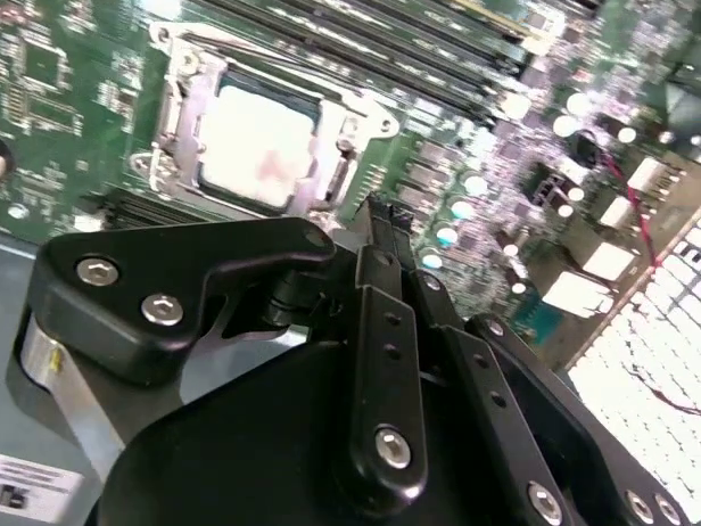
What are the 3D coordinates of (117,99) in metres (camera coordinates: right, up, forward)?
(-0.097, 0.068, 0.184)

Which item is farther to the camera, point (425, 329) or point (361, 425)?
point (425, 329)

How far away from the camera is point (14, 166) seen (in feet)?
0.66

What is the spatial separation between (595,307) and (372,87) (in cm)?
13.3

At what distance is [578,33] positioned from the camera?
168mm

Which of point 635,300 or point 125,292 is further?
point 635,300

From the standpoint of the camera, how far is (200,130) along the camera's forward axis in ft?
0.60

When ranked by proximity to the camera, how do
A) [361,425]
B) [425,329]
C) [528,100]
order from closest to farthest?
1. [361,425]
2. [425,329]
3. [528,100]

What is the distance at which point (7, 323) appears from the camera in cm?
18.2

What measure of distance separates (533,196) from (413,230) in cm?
5.4

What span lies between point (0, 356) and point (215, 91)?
13.2cm

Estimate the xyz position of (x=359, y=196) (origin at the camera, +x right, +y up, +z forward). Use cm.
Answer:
(0.4, 3.0, 20.4)

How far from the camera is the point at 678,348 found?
15.7 centimetres

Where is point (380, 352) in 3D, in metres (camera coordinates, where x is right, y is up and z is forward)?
(0.005, -0.016, 0.080)

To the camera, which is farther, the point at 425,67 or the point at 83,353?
the point at 425,67

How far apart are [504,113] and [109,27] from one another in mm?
156

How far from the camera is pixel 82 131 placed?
0.630 ft

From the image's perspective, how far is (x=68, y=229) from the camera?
217mm

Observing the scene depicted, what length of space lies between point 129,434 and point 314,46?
0.15 metres

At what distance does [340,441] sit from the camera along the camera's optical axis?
0.06 metres

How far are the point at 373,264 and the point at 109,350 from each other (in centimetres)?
6.4

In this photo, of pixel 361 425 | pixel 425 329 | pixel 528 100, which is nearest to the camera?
pixel 361 425

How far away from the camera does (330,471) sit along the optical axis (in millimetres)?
64
